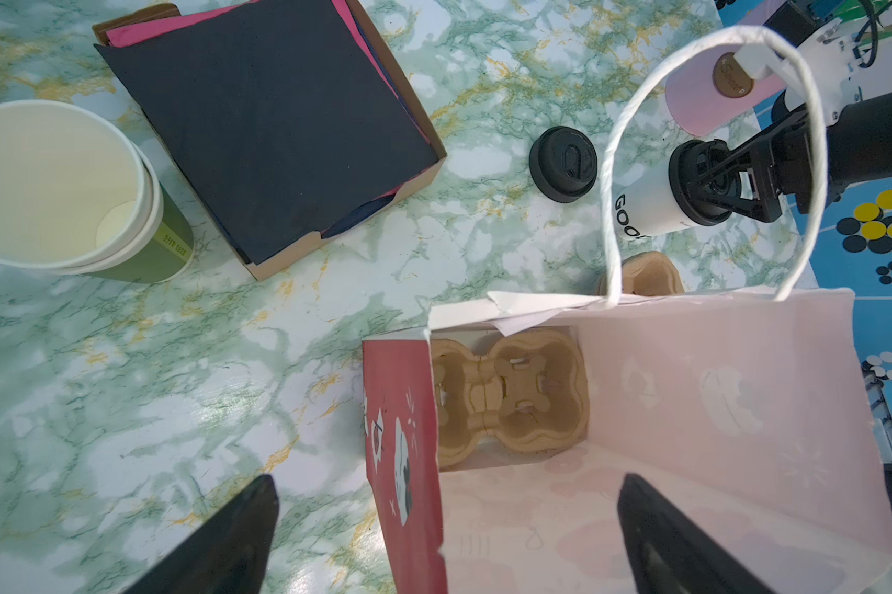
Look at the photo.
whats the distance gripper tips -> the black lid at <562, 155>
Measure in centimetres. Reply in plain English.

Around 42 cm to the black lid at <562, 155>.

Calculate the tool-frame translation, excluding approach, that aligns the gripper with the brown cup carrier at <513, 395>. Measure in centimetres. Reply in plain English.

The sideways and vertical offset from the gripper's axis to the brown cup carrier at <513, 395> is 8 cm right and 17 cm down.

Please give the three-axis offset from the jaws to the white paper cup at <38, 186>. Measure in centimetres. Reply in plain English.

You'd move 24 cm left, 5 cm up and 15 cm forward.

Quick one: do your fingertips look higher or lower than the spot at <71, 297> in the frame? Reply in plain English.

In the frame, the fingertips appear lower than the spot at <71, 297>.

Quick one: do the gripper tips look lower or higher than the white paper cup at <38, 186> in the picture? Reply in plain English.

In the picture, the gripper tips appear lower than the white paper cup at <38, 186>.

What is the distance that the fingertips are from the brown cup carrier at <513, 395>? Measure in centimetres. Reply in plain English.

29 cm in a straight line.

